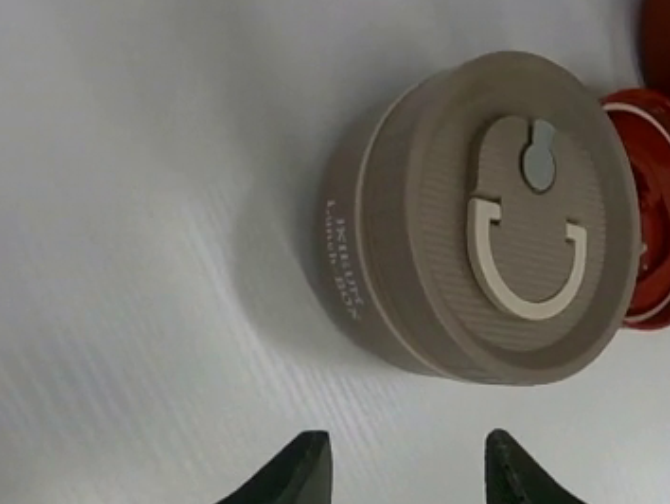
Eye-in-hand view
(1) Going by the photo, to move the red lid to where the round beige container at (477, 226) is, would you go right or left?
Solution: Left
(2) Using the red lid as the baseline, is the round beige container at (477, 226) farther from the camera or closer to it?
Solution: Closer
(3) Based on the image, is the round beige container at (477, 226) less than 0.1 meters across? Answer yes or no.
Solution: No
